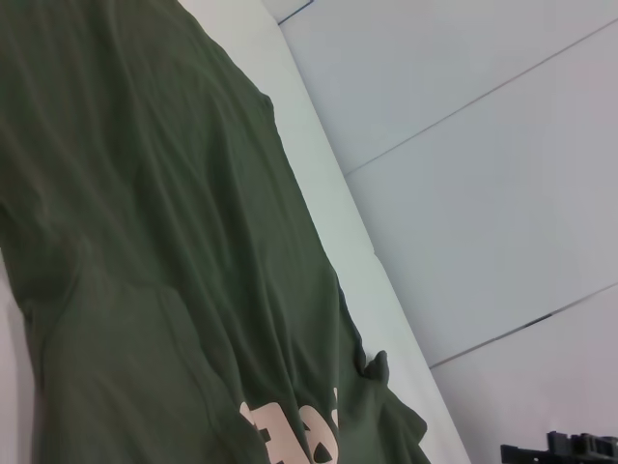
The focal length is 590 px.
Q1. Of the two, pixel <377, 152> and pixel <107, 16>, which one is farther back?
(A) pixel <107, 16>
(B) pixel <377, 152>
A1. B

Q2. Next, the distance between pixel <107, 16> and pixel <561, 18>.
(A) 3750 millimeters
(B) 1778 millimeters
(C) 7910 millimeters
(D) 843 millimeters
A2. D

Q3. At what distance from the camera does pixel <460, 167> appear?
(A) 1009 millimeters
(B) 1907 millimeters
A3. A

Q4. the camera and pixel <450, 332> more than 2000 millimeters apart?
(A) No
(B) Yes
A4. A

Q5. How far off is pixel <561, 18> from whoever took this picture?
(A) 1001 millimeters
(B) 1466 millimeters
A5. A

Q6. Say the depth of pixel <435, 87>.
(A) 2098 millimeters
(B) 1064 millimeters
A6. B

